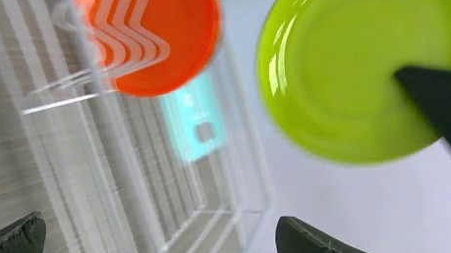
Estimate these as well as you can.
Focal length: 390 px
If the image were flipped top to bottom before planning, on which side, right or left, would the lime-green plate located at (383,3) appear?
right

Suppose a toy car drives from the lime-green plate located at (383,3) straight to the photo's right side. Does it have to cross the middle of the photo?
no

